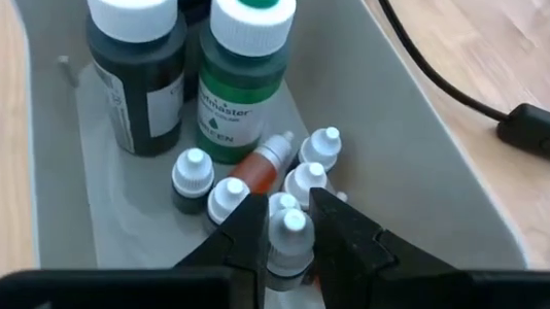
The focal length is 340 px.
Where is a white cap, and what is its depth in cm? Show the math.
Position in the image: (134, 13)
Edges: (87, 0), (176, 0)
Span in the image = 176 - 87 = 89 px
Physical span: about 2.6 cm
Distance from the camera = focal length * physical span / span in the image = 340 * 2.6 / 89 = 9.9 cm
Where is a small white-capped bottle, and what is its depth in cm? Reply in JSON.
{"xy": [230, 192], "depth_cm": 13.3}
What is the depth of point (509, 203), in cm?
20.8
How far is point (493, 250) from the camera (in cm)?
10.5
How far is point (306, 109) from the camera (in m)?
0.190
